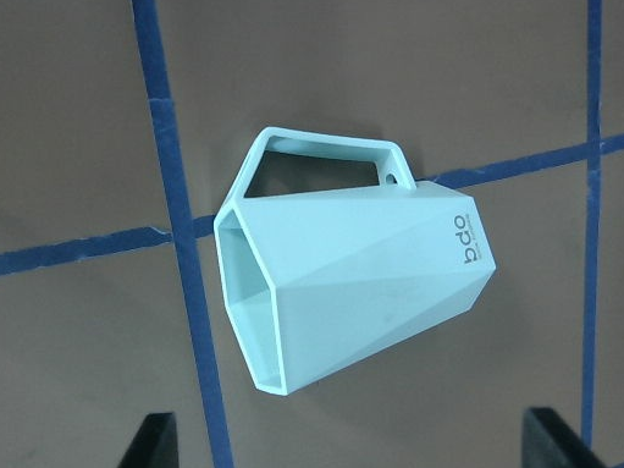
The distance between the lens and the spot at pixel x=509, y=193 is 32.1 centimetres.
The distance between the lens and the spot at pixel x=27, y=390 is 25.3 centimetres.
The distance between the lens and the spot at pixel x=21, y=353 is 24.8 centimetres.
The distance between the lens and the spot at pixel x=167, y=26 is 23.7 centimetres.
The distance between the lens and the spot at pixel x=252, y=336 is 26.4 centimetres.
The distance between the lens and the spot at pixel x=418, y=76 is 28.4 centimetres.
